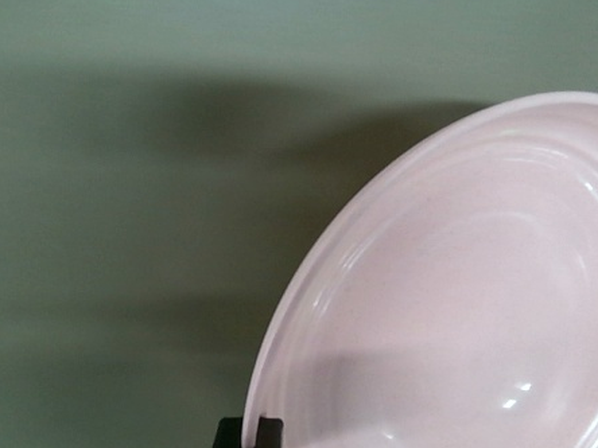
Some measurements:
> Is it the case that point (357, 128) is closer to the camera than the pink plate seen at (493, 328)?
No
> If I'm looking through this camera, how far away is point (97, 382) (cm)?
25.3 centimetres or so.
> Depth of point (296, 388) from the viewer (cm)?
I'd estimate 14.5 centimetres.
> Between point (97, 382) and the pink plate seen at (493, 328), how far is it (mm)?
That's roughly 190 millimetres.
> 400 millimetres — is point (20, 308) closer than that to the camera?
Yes
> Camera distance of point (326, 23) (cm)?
Around 20.9 centimetres.
